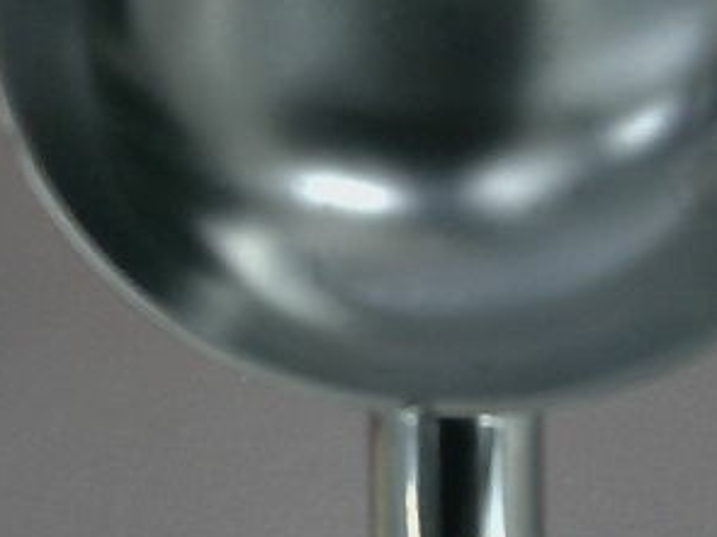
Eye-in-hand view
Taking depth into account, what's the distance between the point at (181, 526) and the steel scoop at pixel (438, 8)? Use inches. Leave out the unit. 7.4
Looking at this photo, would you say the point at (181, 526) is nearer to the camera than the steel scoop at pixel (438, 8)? nope
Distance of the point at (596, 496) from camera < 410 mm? yep
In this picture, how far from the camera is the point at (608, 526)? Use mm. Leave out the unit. 291
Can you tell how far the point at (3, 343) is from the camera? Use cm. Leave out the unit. 27.3
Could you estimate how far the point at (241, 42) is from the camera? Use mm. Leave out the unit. 129
